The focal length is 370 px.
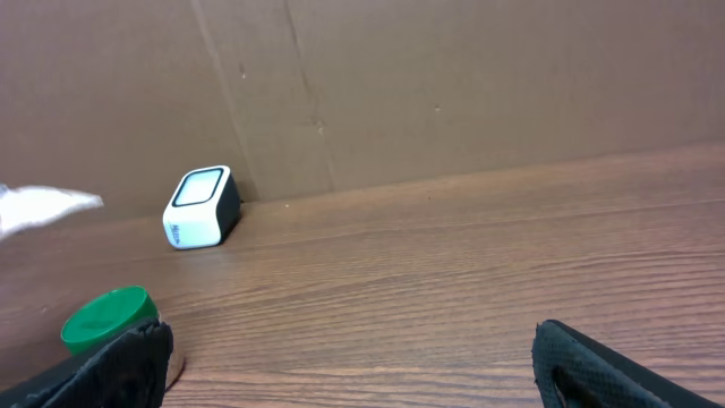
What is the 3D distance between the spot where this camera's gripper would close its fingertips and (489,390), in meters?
0.222

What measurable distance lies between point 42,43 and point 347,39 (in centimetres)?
52.8

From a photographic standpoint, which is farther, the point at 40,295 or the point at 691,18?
the point at 40,295

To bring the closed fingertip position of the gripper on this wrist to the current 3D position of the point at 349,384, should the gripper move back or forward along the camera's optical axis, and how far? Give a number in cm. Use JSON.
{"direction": "forward", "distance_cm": 20.0}

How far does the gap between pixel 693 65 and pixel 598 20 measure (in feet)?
0.475

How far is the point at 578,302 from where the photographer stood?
0.322 meters

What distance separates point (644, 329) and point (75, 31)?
2.796ft

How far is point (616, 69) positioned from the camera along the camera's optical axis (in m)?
0.511

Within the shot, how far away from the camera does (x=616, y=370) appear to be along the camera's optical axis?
0.220ft

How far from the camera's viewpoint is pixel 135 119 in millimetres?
659

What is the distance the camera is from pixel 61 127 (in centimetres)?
69.1

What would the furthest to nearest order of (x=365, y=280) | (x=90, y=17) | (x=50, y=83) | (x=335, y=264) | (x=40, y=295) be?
(x=50, y=83) → (x=90, y=17) → (x=40, y=295) → (x=335, y=264) → (x=365, y=280)

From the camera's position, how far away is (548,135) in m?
0.565

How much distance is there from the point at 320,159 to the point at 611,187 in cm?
43.4

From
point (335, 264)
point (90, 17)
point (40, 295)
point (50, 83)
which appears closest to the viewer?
point (335, 264)

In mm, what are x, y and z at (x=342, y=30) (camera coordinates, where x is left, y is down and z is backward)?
(25, -255, -542)

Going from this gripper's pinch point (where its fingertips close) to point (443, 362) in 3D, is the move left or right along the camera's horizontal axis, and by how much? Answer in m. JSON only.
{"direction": "right", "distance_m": 0.068}

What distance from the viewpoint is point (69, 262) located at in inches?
24.47

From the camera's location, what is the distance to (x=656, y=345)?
270 millimetres

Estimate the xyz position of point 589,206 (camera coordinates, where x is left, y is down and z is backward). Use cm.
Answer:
(-28.4, 0.5, -44.9)

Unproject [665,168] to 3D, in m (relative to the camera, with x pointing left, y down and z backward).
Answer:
(-0.417, -0.047, -0.495)

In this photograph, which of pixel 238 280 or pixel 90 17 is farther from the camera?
pixel 90 17

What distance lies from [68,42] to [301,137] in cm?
42.3

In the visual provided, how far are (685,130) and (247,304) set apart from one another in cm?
65.3

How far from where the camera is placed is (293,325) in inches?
14.60

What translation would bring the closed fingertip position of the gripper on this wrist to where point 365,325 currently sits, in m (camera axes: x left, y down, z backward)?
(-0.006, 0.083, -0.256)

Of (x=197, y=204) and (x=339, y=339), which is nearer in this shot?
(x=339, y=339)
